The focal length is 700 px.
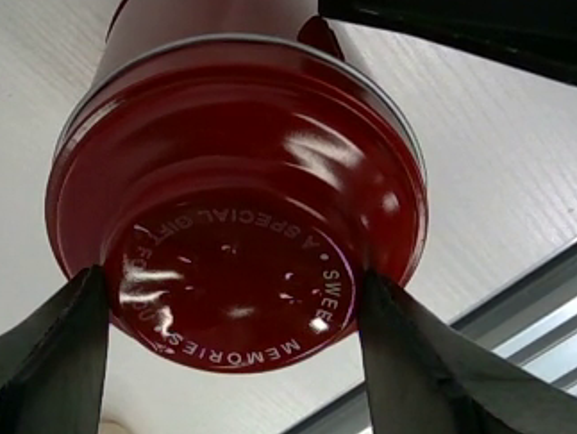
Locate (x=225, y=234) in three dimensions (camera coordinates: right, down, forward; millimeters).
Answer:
(-12, 3, 134)

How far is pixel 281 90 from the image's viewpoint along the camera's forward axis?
131 mm

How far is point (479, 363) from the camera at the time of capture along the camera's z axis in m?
0.095

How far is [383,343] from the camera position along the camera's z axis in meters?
0.126

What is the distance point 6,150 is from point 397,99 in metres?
0.145

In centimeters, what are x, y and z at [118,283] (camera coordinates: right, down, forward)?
(-3.4, 1.3, 13.9)

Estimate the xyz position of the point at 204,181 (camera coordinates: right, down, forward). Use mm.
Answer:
(-16, -7, 129)

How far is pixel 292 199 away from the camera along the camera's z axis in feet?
0.426

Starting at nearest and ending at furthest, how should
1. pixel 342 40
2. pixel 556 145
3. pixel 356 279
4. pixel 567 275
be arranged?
1. pixel 356 279
2. pixel 342 40
3. pixel 556 145
4. pixel 567 275

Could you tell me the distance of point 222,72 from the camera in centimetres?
13.1

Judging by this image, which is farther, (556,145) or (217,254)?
(556,145)

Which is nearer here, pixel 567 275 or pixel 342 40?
pixel 342 40

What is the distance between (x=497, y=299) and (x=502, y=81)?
109mm

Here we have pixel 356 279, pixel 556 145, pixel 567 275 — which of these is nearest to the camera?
pixel 356 279

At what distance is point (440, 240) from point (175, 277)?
0.574ft

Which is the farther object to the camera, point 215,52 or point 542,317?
point 542,317

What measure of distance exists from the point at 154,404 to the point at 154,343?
0.190 m

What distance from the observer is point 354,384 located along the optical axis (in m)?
0.331

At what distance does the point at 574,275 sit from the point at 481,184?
0.235 ft

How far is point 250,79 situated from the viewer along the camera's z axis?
13.1 cm

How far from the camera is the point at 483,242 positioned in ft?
0.967

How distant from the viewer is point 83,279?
13.0 cm

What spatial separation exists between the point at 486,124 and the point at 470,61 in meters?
0.027
